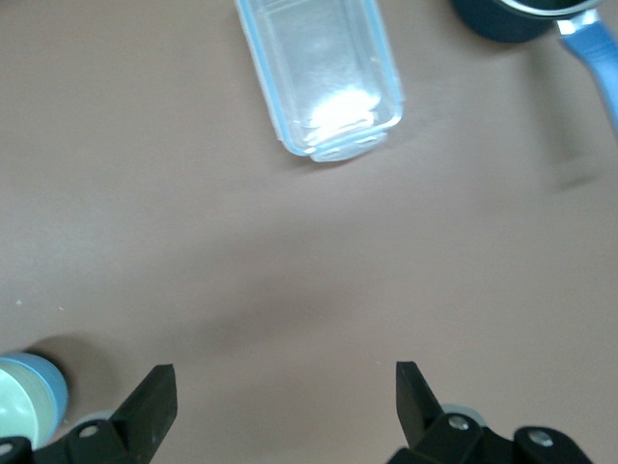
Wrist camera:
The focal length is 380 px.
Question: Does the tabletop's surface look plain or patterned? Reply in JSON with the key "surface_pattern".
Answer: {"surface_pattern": "plain"}

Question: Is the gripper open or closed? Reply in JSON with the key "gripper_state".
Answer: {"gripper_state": "open"}

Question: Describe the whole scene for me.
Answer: A clear rectangular container with a light blue rim and a dark pan with a blue handle sit on a plain beige-grey surface. A round, pale green and blue item is partly visible at the lower left. Two black gripper fingers reach in from the bottom edge.

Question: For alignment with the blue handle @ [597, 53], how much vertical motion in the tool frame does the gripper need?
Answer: Up by 21 cm

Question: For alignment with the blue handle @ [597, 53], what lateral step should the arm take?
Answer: Right by 29 cm

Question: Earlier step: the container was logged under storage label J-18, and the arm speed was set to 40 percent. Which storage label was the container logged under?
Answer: The container was logged under storage label J-18.

